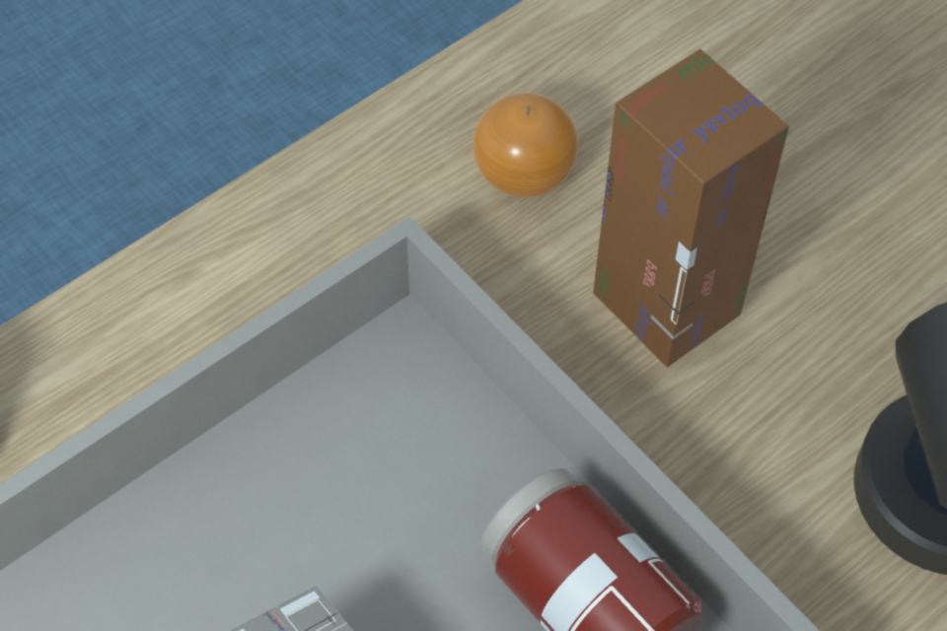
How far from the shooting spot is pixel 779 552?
111.5cm

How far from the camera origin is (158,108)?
7.661 feet

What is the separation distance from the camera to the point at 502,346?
3.702ft

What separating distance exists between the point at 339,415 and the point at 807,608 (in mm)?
336

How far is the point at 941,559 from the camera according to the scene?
3.566ft

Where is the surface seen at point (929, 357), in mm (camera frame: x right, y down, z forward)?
(275, 25, 1027)

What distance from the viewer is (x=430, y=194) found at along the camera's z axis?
127.0 centimetres

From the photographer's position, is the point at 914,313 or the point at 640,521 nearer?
the point at 640,521

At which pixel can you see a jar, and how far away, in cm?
(583, 562), 102.0 cm

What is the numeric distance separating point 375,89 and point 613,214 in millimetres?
1273

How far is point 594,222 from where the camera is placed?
125.7 cm

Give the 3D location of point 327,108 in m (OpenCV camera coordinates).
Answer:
(-0.201, -0.284, 2.337)

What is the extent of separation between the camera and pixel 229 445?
1.152 metres

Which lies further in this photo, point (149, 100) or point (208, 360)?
point (149, 100)

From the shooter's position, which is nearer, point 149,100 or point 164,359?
point 164,359

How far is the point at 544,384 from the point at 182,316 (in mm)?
276

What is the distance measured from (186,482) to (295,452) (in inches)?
2.94

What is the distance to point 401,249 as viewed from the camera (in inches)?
45.91
